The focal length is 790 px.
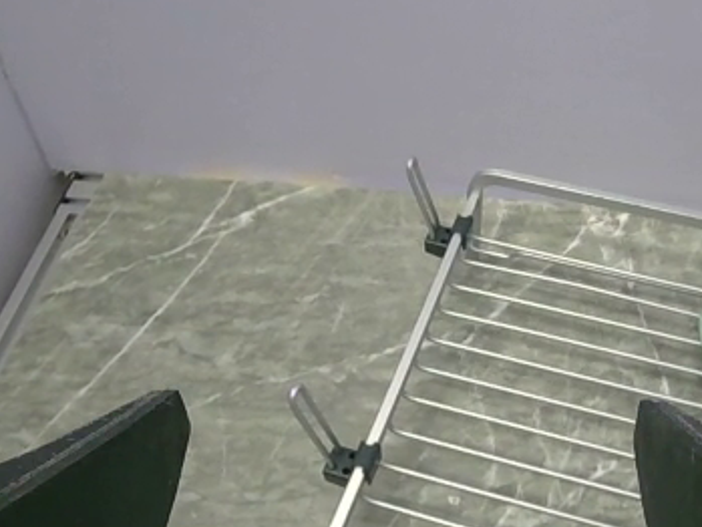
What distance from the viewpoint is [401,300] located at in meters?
0.59

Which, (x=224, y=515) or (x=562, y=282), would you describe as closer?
(x=224, y=515)

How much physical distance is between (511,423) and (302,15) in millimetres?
320

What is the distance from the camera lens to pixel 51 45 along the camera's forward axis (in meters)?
0.64

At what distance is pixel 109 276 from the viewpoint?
0.63m

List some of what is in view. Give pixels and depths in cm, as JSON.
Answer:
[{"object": "rack", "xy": [544, 497], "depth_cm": 47.1}]

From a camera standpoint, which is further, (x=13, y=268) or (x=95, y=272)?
(x=13, y=268)

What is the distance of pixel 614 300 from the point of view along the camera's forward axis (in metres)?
0.57

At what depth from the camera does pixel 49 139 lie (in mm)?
713

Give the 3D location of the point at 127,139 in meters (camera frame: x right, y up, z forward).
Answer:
(-0.186, 0.103, 0.697)

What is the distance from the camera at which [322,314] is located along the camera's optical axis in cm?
58.4

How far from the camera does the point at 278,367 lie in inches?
21.89

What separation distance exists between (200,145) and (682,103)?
387mm

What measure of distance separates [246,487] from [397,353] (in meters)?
0.14

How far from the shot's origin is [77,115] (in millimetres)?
688

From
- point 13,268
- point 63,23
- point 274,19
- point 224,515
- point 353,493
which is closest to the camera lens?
point 353,493

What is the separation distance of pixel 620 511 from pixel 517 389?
10.7 cm

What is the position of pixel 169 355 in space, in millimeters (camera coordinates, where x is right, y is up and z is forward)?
(-127, -66, 571)
